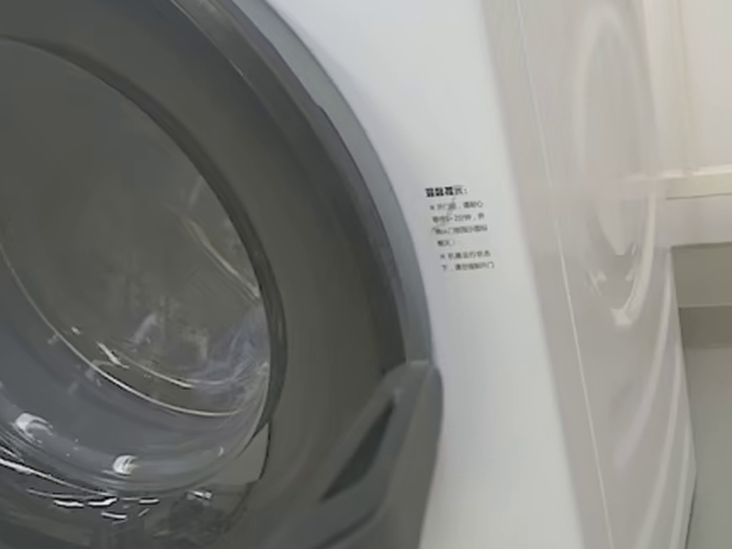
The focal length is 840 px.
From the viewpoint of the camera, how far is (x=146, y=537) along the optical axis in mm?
601

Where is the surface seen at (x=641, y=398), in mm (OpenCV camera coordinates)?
(222, 102, 655)

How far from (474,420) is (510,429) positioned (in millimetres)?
21

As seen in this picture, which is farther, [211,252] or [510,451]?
[211,252]

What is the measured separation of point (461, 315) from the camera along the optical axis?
1.488ft

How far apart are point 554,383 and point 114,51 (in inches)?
10.96

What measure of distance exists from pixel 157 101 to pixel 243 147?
0.207 ft

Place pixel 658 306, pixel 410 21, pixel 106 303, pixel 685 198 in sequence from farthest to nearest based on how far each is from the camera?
pixel 685 198, pixel 658 306, pixel 106 303, pixel 410 21

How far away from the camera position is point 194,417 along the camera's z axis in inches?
24.23

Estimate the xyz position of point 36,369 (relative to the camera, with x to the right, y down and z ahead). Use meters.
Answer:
(-0.234, 0.071, 0.682)

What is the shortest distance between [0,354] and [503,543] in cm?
39.5

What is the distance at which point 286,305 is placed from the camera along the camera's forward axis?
1.572 feet

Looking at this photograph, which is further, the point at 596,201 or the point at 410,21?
the point at 596,201

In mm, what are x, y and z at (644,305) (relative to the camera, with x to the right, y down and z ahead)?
(235, 25, 689)

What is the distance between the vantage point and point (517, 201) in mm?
418

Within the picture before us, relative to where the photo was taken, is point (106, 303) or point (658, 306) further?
point (658, 306)

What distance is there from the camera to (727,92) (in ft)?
4.155

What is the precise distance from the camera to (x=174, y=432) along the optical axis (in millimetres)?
627

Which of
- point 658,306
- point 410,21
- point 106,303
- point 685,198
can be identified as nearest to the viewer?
point 410,21

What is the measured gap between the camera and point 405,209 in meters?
0.444

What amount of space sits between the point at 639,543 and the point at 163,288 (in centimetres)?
38.7

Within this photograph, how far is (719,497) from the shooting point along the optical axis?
2.916 feet

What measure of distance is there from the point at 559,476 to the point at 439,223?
162 mm
